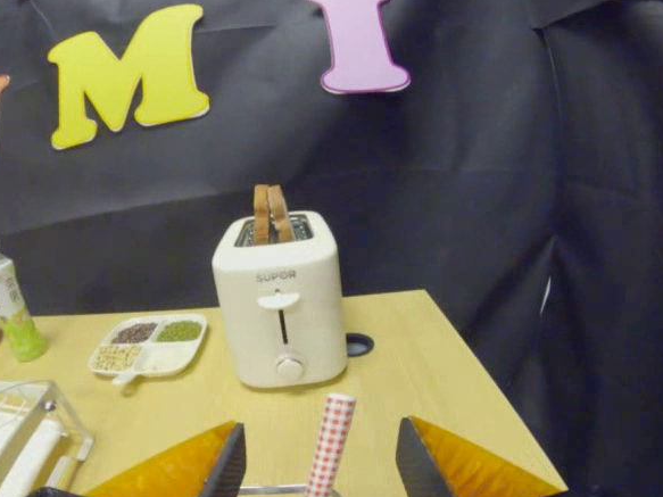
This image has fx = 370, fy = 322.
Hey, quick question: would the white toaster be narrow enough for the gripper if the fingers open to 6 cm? No.
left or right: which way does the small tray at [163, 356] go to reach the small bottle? left
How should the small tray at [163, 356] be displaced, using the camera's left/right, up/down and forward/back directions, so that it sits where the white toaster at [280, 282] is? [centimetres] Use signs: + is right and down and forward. [16.4, -10.6, -9.6]
